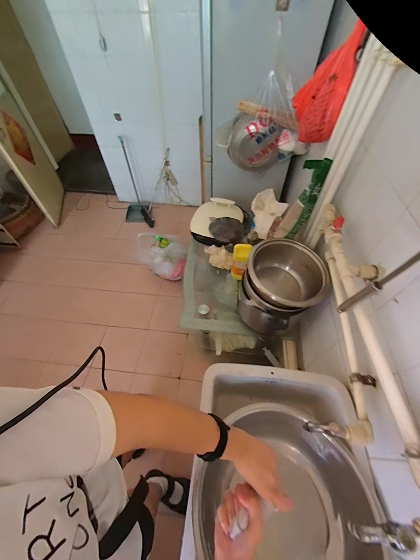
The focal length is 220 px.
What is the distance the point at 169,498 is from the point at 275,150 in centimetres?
174.5

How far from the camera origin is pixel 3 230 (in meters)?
1.80

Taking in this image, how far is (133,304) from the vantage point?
167.1cm

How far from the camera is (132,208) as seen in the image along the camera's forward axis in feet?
7.09

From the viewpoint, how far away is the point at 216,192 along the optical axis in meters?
1.49

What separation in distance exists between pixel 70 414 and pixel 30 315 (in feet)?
5.80

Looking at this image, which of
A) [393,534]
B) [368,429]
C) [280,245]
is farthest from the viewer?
[280,245]

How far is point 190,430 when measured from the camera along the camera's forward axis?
35.4cm

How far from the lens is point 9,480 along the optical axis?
0.546ft

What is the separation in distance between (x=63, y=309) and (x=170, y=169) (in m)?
1.43

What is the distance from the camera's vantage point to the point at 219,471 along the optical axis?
565 millimetres

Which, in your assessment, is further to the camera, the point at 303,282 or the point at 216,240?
the point at 216,240

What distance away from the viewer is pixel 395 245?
0.51m

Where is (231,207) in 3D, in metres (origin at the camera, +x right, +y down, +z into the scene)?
(0.121, -0.415, 1.277)

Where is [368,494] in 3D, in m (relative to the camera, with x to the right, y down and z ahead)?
(0.344, 0.466, 0.483)

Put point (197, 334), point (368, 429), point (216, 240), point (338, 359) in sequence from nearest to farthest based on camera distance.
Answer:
point (368, 429)
point (338, 359)
point (216, 240)
point (197, 334)

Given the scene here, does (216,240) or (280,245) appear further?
(216,240)

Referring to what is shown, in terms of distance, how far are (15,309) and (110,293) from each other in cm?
65.0

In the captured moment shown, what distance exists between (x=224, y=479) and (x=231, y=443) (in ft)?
0.81

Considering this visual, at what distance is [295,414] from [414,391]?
271 mm

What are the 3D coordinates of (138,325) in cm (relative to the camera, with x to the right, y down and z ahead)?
(-50.3, 32.1, 157.2)

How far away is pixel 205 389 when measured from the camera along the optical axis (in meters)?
0.64

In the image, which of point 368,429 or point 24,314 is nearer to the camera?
point 368,429
